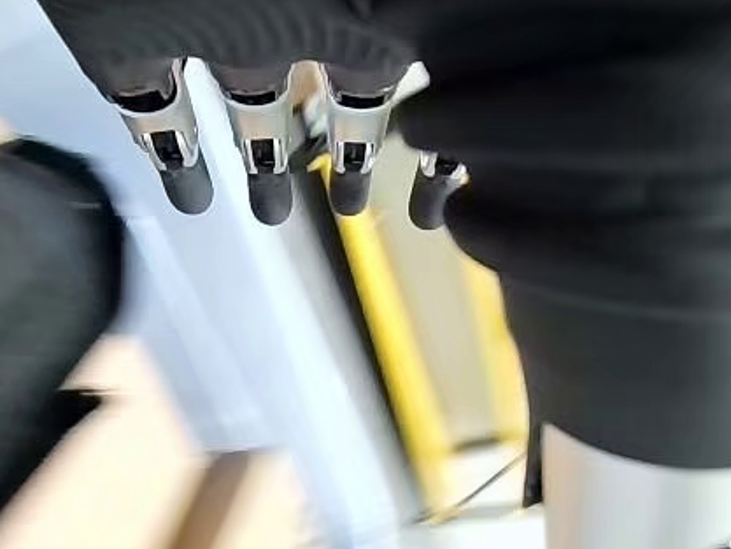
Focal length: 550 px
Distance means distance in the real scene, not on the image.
The vector from pixel (x=551, y=342) to pixel (x=297, y=37) has a length of 5.4 centimetres.
Pixel (x=553, y=434) is at a depth of 6.6 centimetres.
The distance between the lens and pixel (x=586, y=163) is 5.6 centimetres.
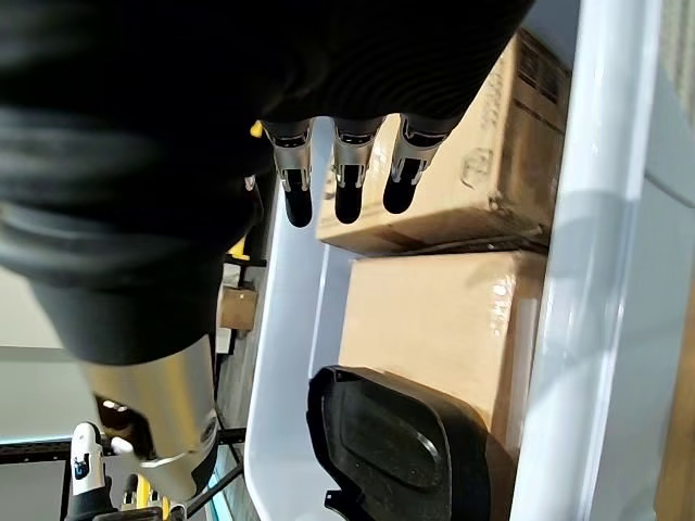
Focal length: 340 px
The vector from pixel (x=252, y=215) to pixel (x=260, y=456) has a length of 48.7 centimetres.
Pixel (x=260, y=456) is at a depth of 47.2 centimetres.
The distance between the lens and pixel (x=472, y=427) is 25.2 centimetres.
